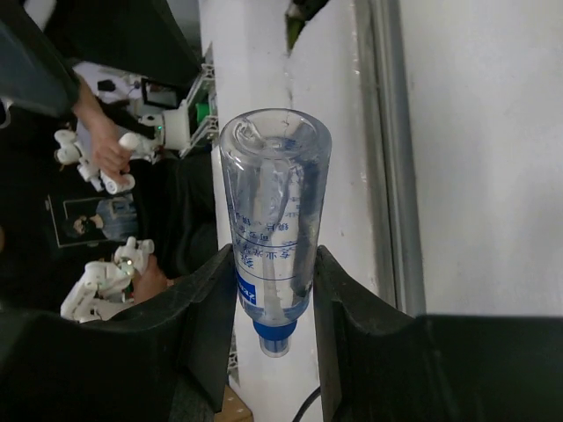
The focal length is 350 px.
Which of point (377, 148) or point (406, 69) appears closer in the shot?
point (406, 69)

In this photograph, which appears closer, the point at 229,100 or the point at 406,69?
the point at 406,69

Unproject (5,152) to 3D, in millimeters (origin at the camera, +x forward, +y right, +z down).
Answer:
(858, -713, -141)

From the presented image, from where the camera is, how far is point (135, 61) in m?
0.162

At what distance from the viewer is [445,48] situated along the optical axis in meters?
0.238

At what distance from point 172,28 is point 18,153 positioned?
96.8 cm

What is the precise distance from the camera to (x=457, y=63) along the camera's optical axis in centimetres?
23.1

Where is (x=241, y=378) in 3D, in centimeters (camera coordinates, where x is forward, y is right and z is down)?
(75.9, -10.6, 37.6)

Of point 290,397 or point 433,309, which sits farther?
point 290,397

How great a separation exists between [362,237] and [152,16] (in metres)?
0.247

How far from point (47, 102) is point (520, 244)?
239 millimetres

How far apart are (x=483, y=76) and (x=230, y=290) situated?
204 millimetres

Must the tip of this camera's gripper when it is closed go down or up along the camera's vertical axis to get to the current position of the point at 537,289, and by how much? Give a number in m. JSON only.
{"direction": "down", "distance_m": 0.027}

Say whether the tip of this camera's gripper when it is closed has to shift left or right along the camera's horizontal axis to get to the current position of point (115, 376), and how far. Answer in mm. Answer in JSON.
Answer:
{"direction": "left", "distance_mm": 20}

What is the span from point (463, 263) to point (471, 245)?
0.015 meters

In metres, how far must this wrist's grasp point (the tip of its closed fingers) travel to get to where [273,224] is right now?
0.055

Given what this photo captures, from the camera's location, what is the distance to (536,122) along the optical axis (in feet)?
0.621

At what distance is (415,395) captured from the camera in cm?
3.6

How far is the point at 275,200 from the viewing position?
9.0 cm

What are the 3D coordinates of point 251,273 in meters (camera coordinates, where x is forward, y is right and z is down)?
(0.113, -0.012, 0.021)

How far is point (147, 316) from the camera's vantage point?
0.074 metres

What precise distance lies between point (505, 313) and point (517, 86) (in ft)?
0.447

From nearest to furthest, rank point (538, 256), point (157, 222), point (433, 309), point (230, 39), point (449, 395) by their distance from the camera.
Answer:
point (449, 395) → point (538, 256) → point (433, 309) → point (230, 39) → point (157, 222)

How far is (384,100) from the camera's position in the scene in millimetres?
313

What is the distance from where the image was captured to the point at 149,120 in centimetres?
99.3

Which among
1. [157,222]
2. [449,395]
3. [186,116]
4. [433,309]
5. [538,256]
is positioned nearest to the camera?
[449,395]

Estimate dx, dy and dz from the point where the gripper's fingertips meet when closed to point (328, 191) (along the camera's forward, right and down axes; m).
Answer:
(0.228, 0.049, -0.038)
